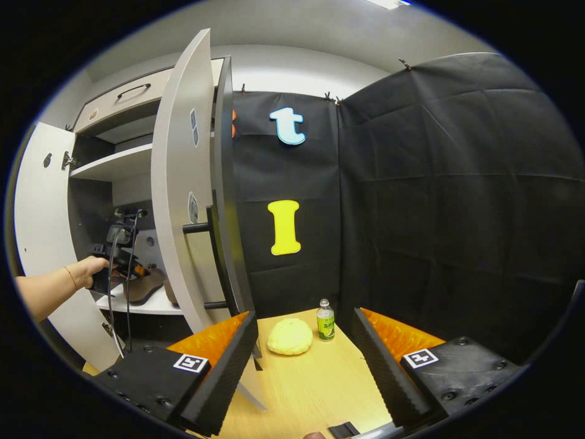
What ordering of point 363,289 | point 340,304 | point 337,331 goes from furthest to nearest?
point 340,304
point 363,289
point 337,331

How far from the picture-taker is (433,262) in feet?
2.029

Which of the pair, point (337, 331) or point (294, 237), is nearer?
point (337, 331)

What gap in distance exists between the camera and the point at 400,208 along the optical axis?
77.4 cm

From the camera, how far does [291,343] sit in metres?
0.563

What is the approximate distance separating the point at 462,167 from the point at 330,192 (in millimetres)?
757

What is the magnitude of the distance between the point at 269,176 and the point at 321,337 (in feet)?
2.952

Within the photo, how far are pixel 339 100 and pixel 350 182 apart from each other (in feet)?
2.401

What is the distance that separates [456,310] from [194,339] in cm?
84.3

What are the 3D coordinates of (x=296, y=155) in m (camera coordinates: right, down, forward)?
(0.019, -0.409, 1.073)

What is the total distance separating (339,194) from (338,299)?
78.9 cm

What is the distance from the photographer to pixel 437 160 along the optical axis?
0.568m

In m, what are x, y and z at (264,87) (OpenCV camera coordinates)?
(-0.195, -0.969, 1.013)

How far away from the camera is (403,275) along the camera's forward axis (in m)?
0.765

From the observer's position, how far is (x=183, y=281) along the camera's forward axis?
0.150 meters

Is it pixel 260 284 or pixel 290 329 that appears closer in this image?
pixel 290 329

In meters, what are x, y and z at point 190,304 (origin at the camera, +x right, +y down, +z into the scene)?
(-0.096, 0.089, 0.153)

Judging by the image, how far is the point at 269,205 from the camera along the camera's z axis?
1052 millimetres

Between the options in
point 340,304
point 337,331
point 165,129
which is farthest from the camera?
point 340,304

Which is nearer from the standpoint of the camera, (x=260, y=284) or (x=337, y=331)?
(x=337, y=331)

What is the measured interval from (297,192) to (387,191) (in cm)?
48.1

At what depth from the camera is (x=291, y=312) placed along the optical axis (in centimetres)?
112.7

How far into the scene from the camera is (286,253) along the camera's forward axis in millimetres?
1095
